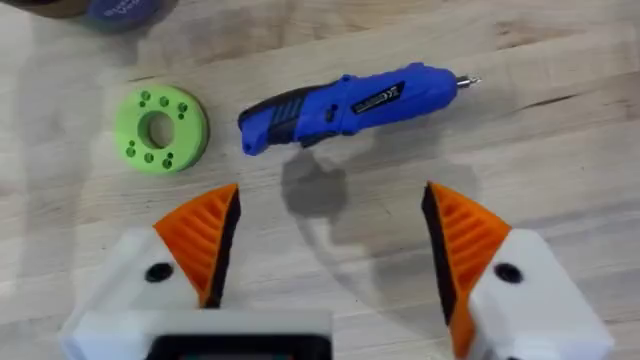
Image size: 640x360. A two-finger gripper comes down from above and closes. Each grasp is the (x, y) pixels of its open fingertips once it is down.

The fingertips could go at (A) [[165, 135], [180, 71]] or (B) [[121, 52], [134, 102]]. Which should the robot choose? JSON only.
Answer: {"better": "A", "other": "finger_hits_object"}

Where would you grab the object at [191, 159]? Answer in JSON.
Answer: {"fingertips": [[166, 128], [169, 77]]}

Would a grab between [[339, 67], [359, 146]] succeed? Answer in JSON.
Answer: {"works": true}

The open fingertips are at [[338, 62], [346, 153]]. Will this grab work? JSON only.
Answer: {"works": true}

